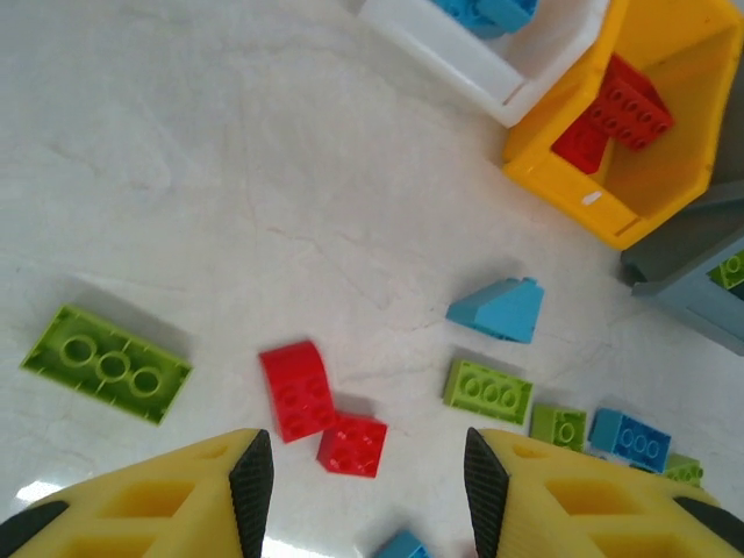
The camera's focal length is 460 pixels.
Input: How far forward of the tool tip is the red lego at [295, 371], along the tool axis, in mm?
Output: Approx. 132 millimeters
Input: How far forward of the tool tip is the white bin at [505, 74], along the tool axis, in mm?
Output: Approx. 235 millimeters
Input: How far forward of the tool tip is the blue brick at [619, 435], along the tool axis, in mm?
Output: Approx. 188 millimeters
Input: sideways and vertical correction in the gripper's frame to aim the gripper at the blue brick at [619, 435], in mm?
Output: 192 millimeters right, 183 millimeters down
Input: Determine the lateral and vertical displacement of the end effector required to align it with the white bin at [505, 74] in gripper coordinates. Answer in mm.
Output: 85 millimeters right, 64 millimeters up
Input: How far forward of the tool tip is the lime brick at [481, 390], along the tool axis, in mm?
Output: Approx. 172 millimeters
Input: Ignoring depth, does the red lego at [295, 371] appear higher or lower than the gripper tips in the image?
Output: Higher
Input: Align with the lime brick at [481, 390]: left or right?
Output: Right
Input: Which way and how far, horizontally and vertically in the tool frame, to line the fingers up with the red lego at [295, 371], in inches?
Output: 1.5 inches left, 3.1 inches down
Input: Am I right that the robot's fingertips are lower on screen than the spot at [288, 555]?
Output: No
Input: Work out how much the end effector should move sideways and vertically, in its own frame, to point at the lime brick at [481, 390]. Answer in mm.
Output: 77 millimeters right, 126 millimeters down
